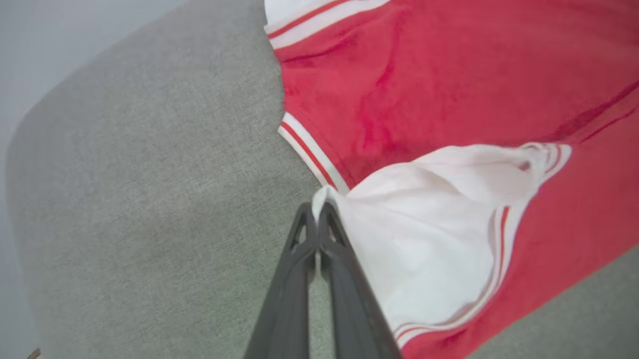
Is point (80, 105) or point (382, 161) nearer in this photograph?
point (382, 161)

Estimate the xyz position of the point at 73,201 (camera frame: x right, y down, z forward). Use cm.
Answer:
(-24.1, 2.7, 23.2)

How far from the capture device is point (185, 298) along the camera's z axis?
19.6 centimetres

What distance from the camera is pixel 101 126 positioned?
9.37 inches

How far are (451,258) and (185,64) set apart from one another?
0.274 meters

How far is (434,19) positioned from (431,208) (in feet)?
0.489

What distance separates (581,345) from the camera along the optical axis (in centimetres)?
15.5

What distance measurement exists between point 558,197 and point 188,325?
28.6 centimetres

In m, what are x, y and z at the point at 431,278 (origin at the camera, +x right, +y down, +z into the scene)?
(0.068, 0.063, 0.147)

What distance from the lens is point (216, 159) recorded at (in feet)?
0.706

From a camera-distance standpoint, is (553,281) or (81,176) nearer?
(553,281)

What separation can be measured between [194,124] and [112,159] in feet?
0.298

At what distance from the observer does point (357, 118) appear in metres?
0.183

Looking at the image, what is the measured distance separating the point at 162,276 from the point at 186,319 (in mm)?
41

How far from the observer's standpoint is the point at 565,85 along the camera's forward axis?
173 mm

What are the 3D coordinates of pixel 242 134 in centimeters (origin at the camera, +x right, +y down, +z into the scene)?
(-6.6, -3.4, 21.5)

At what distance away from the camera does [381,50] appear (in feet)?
0.619

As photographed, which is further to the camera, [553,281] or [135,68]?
[135,68]

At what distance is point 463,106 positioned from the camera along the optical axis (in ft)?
0.588

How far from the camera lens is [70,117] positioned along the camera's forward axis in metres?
0.244

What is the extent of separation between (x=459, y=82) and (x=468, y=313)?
0.524ft
